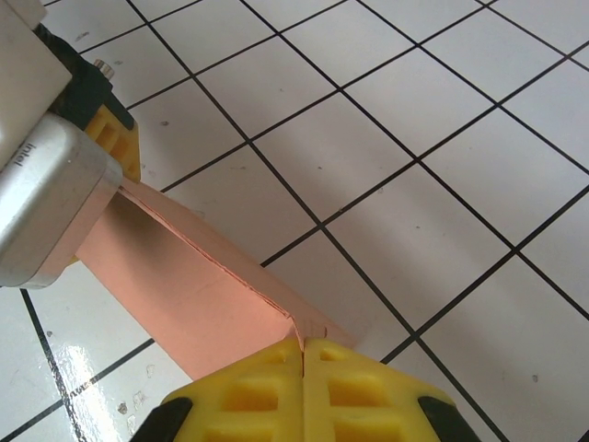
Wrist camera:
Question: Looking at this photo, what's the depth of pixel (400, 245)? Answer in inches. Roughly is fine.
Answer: 10 in from the camera.

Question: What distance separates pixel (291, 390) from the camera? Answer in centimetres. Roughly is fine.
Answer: I'd say 7 cm.

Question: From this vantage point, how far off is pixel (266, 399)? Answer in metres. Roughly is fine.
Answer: Pixel (266, 399) sits about 0.07 m away.

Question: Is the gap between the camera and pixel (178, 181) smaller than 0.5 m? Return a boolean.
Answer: True

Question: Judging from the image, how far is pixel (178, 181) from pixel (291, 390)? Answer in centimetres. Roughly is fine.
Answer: I'd say 25 cm.

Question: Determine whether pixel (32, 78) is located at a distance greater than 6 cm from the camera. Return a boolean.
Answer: True

